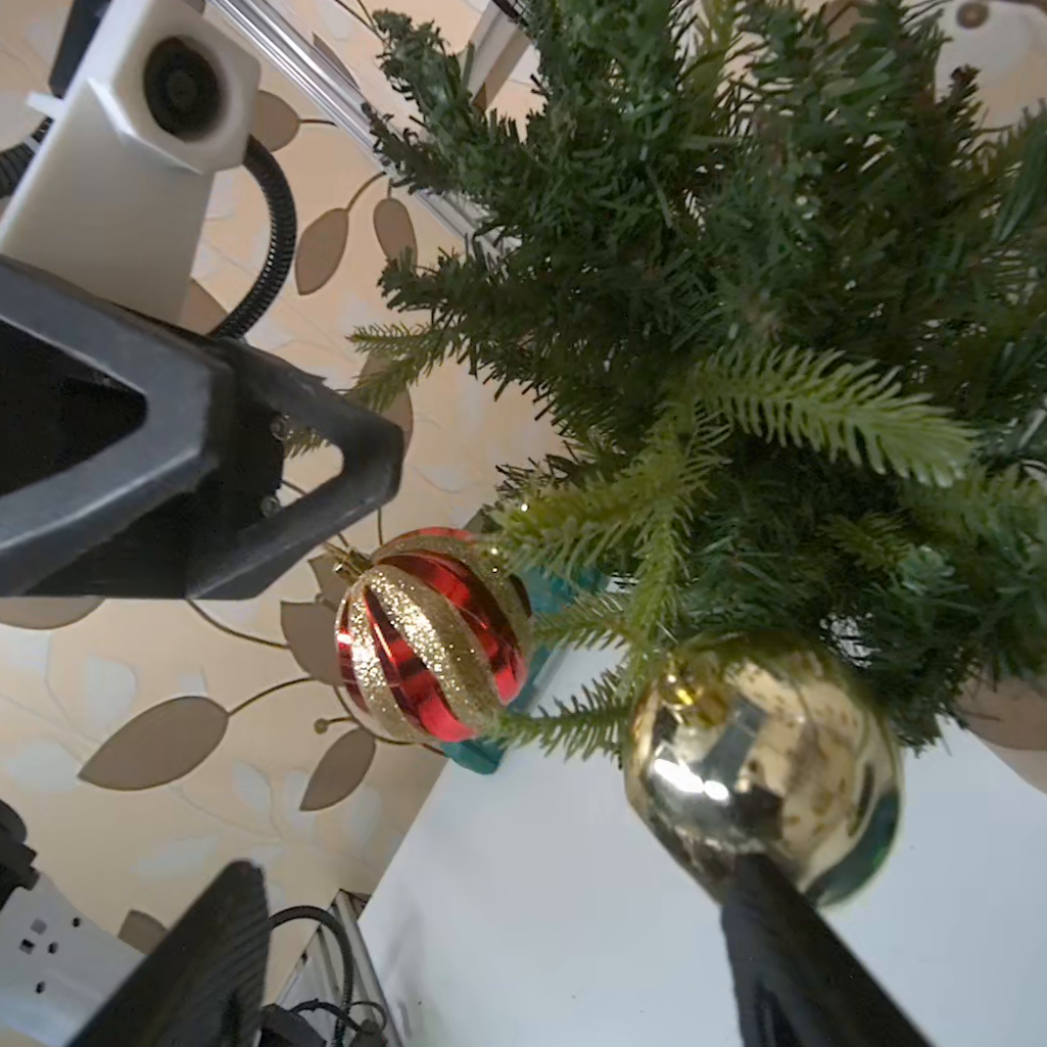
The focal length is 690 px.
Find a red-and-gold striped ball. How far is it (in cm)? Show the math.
Pixel: (431, 633)
Edge pixels: (339, 610), (530, 662)
Apparent span = √((530 − 339)² + (662 − 610)²) = 198 px
True span ≈ 7.1 cm
Depth = focal length × true span ÷ apparent span = 690 × 7.1 ÷ 198 = 24.7 cm
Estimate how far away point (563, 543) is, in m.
0.173
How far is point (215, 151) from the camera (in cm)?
18.0
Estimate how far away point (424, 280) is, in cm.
22.1
